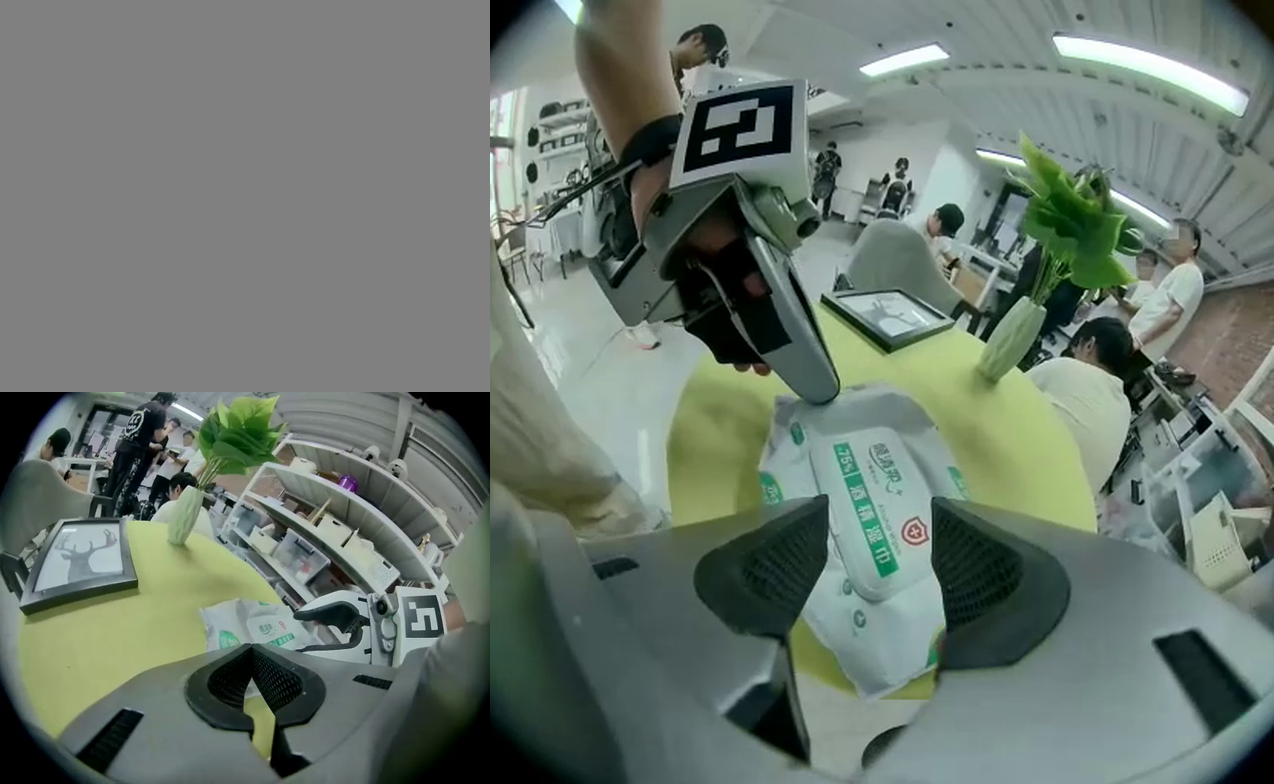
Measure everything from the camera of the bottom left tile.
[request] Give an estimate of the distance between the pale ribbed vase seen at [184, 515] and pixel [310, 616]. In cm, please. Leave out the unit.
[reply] 28
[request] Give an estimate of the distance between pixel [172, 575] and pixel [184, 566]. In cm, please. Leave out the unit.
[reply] 4
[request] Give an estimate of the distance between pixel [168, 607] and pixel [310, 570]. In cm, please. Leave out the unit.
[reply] 95
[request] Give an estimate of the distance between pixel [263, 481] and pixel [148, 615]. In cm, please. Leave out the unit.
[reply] 257
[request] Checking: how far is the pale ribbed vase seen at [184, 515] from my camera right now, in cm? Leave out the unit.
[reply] 18
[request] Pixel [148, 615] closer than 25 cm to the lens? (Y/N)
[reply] Y
